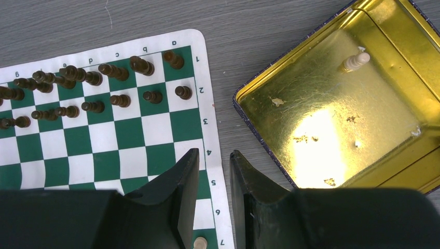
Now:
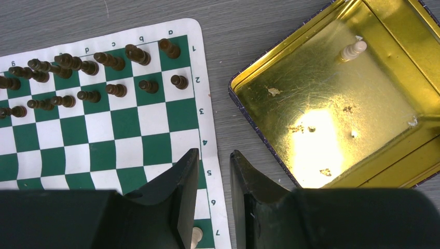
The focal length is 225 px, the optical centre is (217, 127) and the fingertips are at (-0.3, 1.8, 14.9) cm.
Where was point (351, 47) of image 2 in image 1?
[354, 59]
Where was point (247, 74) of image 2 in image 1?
[251, 85]
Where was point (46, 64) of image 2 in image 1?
[50, 75]
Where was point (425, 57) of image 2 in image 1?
[427, 68]
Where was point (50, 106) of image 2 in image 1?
[54, 116]
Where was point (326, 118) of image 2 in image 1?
[330, 127]
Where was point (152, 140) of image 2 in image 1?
[156, 150]
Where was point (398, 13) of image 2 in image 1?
[400, 24]
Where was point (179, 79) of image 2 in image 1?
[183, 90]
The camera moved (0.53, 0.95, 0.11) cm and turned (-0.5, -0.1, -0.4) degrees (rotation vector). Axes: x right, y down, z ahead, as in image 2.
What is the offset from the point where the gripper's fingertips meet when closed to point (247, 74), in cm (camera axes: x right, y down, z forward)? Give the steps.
Match in image 1: (251, 85)
Lens distortion: small
Without the rotation = (251, 85) rotated by (0.5, 0.1, 0.4) degrees = (252, 83)
Parallax in y = 83 - 74 = 9 px, too small to triangulate
Depth by eye: about 23.9 cm
Right of the camera = (x - centre x) * depth / focal length = (247 - 217) * 23.9 / 225 = 3.2 cm
Down from the camera = (y - centre y) * depth / focal length = (74 - 127) * 23.9 / 225 = -5.6 cm
Offset = (right, down, depth) - fingertips = (3.2, -5.6, 23.9) - (-0.3, 1.8, 14.9) = (3.5, -7.4, 9.0) cm
Between the fingers? no
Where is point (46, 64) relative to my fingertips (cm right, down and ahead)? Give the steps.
Match in image 1: (50, 75)
Lens distortion: small
Without the rotation = (50, 75) rotated by (0.5, 0.1, 0.4) degrees = (51, 72)
Parallax in y = 72 - 64 = 8 px, too small to triangulate
Depth by eye: about 25.3 cm
Right of the camera: about -19.5 cm
Down from the camera: about -7.2 cm
Offset = (right, down, depth) - fingertips = (-19.5, -7.2, 25.3) - (-0.3, 1.8, 14.9) = (-19.2, -9.0, 10.4) cm
Between the fingers? no
